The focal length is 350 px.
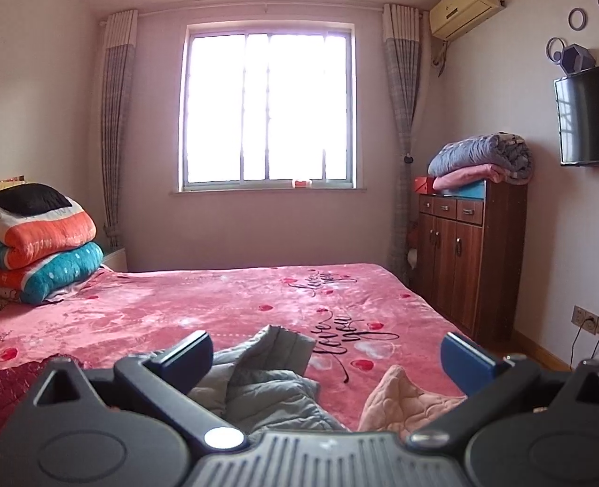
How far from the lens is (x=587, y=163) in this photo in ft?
3.34

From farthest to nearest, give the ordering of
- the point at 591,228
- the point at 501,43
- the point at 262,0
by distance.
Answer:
the point at 262,0 → the point at 501,43 → the point at 591,228

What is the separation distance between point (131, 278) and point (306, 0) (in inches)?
88.81

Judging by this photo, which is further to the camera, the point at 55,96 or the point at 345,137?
the point at 345,137

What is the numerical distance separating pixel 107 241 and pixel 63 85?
1.17 meters

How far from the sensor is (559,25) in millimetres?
1065

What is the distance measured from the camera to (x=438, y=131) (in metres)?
2.40

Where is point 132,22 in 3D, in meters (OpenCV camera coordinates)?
(-1.304, -1.670, 2.063)

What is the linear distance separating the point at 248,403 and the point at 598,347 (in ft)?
4.69

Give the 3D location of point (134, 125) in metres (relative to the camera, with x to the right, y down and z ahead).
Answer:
(-1.232, -0.866, 2.297)

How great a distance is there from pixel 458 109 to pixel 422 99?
0.29m

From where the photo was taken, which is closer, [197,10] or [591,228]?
[591,228]

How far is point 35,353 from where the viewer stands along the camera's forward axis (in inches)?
27.91

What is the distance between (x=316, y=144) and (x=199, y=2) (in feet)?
4.84

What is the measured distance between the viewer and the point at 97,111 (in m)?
2.19

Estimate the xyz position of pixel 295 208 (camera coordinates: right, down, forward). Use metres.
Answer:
(-0.030, -0.252, 2.522)

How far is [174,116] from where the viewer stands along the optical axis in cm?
233.5

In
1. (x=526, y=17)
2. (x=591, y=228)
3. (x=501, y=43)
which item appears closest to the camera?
(x=591, y=228)

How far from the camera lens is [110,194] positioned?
2.26 metres

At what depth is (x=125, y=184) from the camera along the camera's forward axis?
2361 millimetres

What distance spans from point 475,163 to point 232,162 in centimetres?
167.2

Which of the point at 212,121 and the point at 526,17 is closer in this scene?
the point at 526,17

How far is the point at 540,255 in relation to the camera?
1.44 meters
